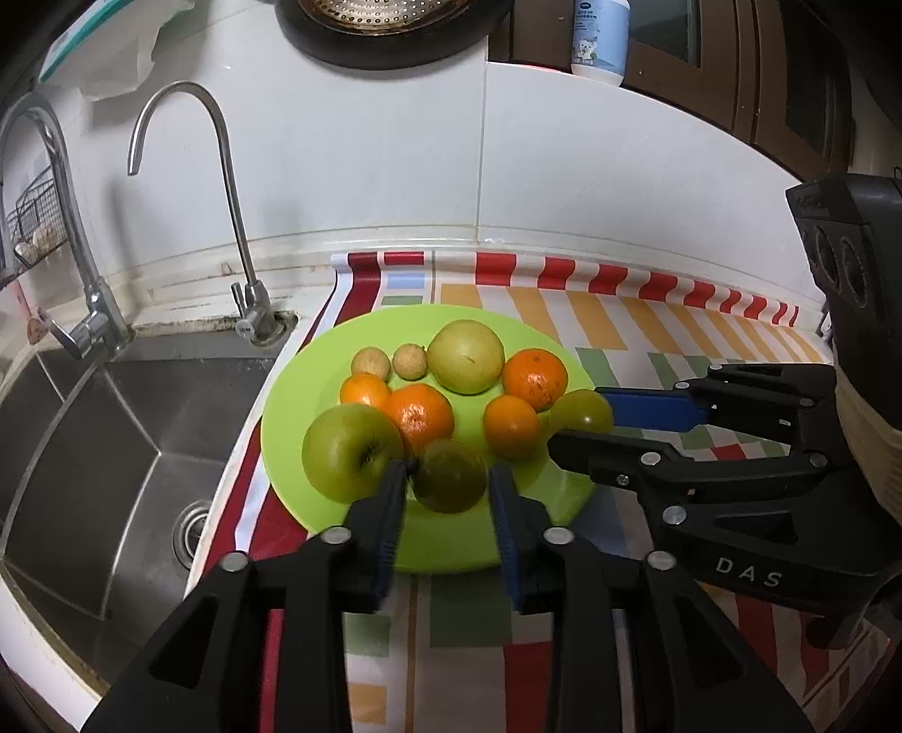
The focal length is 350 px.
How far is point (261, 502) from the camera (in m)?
0.172
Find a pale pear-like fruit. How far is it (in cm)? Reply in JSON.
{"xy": [465, 356], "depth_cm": 21.4}
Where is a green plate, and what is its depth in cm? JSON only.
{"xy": [337, 361], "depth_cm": 24.8}
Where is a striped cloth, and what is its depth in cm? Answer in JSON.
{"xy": [648, 315], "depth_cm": 34.5}
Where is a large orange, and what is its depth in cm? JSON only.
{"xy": [420, 418], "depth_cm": 18.2}
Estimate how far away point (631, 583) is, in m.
0.063
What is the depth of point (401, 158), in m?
0.295
